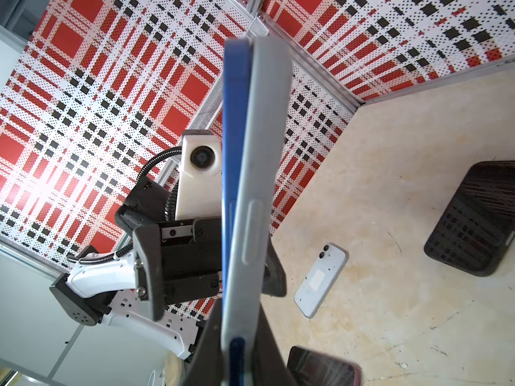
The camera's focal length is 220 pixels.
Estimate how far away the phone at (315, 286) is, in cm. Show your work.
True size: about 14.7 cm
Edges: (301, 310), (338, 248)
Size in pixels = sqrt((338 - 301)^2 + (310 - 248)^2) = 72 px
Depth = focal length * true size / size in pixels = 220 * 14.7 / 72 = 44.9 cm
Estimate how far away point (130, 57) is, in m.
0.672
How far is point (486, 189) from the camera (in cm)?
29.1
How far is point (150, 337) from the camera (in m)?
0.452
